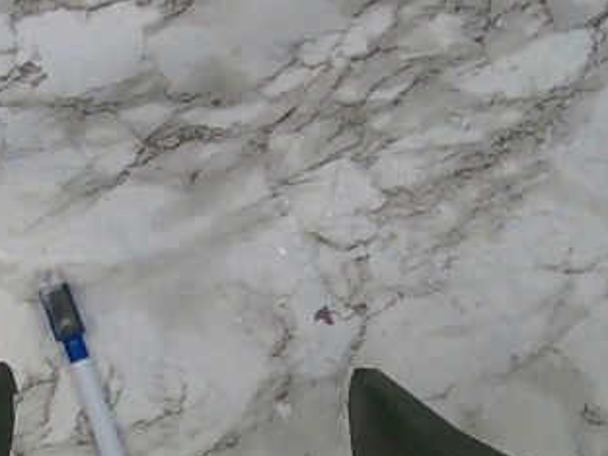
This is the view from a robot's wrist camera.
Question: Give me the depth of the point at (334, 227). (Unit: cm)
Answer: roughly 35.5 cm

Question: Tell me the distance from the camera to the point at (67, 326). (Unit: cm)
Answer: roughly 30.9 cm

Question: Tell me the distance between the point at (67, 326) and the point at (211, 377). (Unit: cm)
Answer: roughly 6.6 cm

